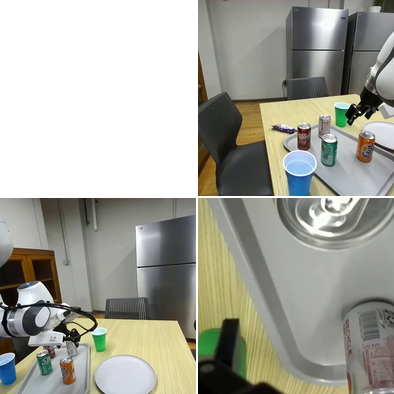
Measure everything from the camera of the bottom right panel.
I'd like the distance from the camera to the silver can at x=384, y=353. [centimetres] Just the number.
29.5

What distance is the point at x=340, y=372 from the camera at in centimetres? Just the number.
41.7

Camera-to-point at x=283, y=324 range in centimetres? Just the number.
36.0

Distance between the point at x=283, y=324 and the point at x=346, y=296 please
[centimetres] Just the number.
6.9

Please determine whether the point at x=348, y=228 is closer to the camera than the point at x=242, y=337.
Yes

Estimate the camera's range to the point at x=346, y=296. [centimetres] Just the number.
34.0

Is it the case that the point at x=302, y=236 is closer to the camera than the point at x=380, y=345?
Yes

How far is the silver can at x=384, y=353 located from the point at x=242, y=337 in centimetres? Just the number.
16.1

